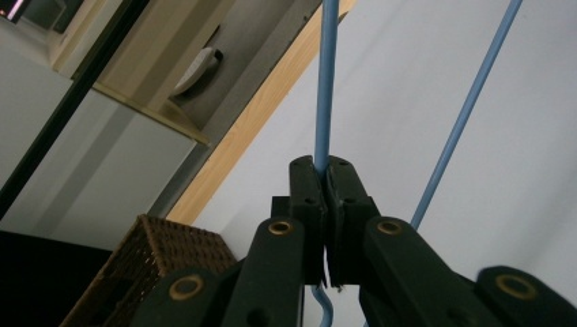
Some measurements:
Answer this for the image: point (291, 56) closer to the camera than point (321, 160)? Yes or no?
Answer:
no
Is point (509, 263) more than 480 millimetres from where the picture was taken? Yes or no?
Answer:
no
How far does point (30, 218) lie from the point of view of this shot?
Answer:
1250 millimetres
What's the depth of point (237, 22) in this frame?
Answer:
1844 millimetres
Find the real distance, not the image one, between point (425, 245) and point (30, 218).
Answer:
1653 millimetres
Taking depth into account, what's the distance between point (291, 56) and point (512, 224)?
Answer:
395 millimetres
